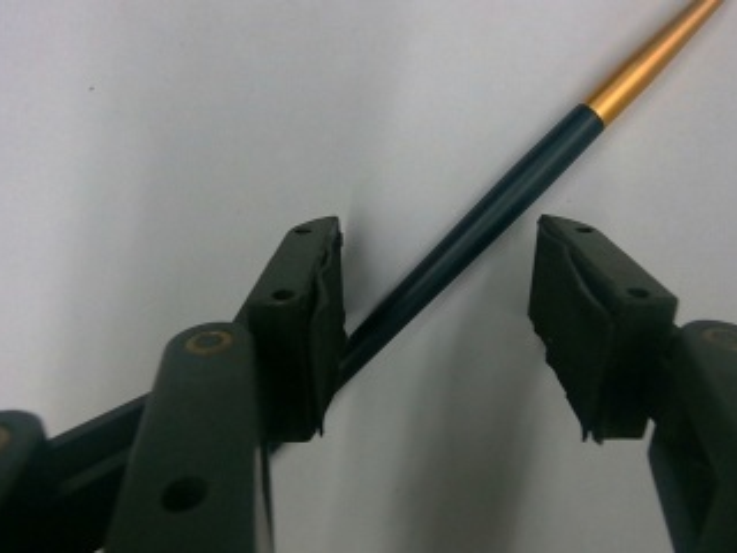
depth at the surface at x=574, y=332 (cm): 8.0
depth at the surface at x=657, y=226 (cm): 10.4
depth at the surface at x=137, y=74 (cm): 11.4
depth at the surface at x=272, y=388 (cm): 7.8
